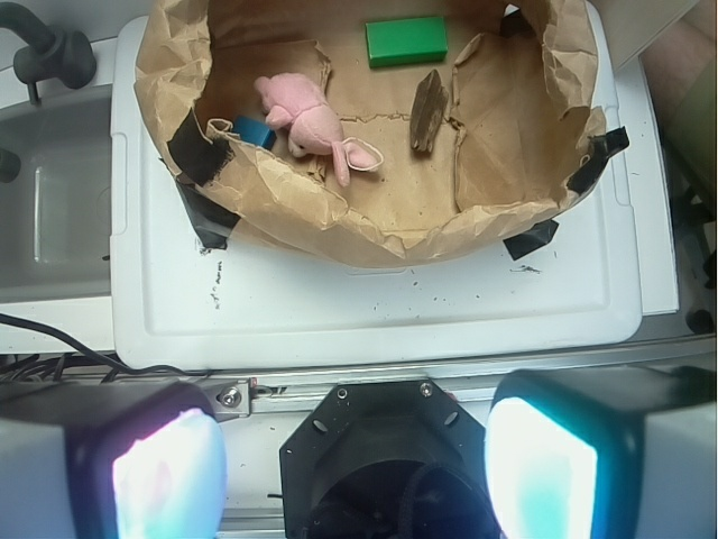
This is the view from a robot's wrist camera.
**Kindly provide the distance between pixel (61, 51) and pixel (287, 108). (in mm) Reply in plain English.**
The vector from pixel (61, 51) to pixel (287, 108) has a length of 219 mm.

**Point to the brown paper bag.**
(370, 224)

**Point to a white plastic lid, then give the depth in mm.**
(370, 303), 290 mm

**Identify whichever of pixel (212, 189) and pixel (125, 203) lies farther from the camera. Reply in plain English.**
Between pixel (212, 189) and pixel (125, 203), the more distant from the lens is pixel (125, 203).

